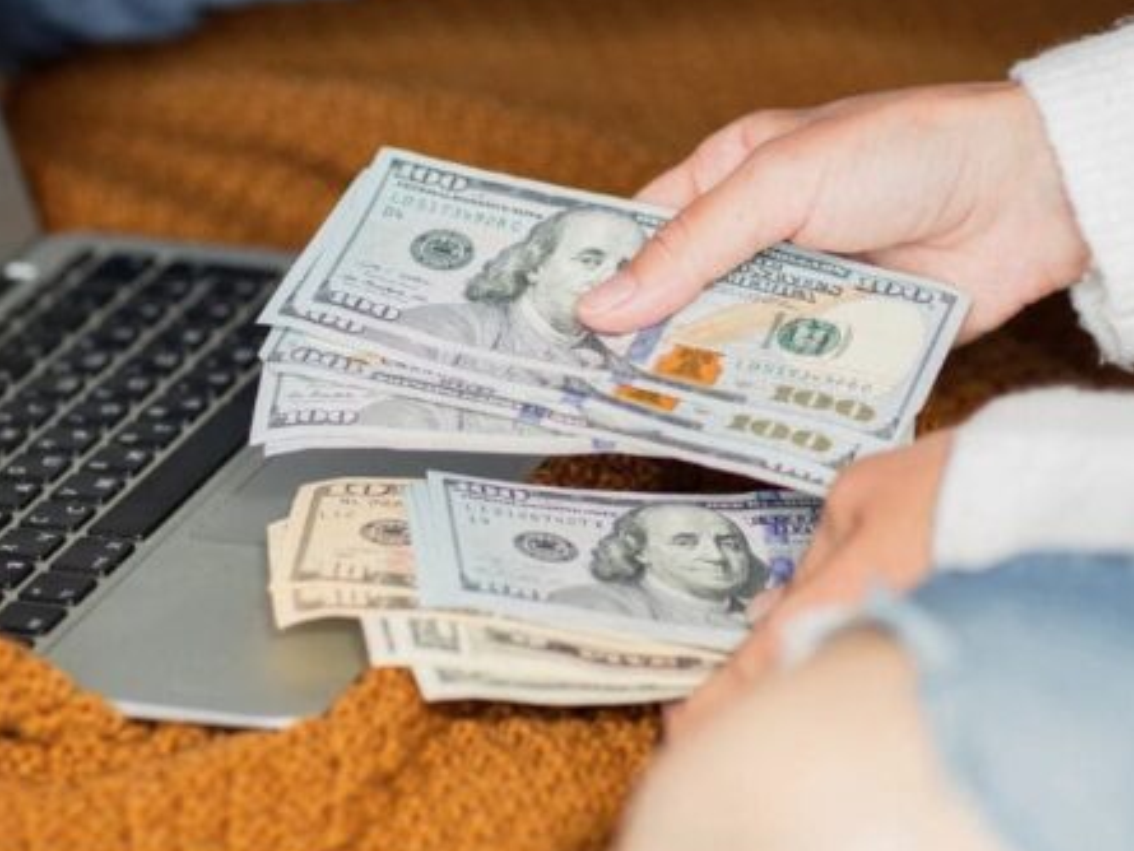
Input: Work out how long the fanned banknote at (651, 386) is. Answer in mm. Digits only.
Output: 154
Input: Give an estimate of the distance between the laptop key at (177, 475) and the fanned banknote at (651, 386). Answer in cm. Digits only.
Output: 12.4
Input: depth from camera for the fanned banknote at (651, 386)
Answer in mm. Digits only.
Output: 934
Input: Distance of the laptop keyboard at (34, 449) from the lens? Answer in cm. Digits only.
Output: 98.7
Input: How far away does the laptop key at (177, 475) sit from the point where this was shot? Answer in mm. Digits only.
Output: 970
